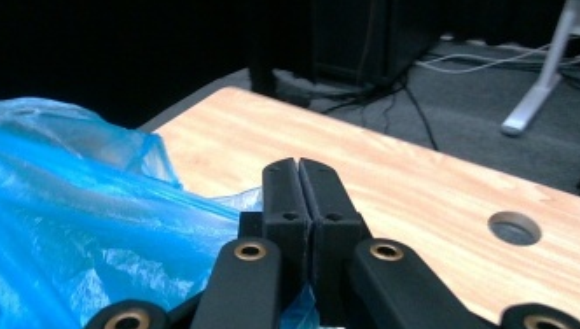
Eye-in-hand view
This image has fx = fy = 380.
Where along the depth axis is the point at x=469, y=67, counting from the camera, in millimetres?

About 1981 mm.

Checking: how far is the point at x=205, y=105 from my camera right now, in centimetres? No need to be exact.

About 72 cm.

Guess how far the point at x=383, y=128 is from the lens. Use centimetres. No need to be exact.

About 165 cm.

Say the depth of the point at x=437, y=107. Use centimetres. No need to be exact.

About 174 cm.

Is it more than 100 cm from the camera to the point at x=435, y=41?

Yes.

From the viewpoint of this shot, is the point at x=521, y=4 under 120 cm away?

No.

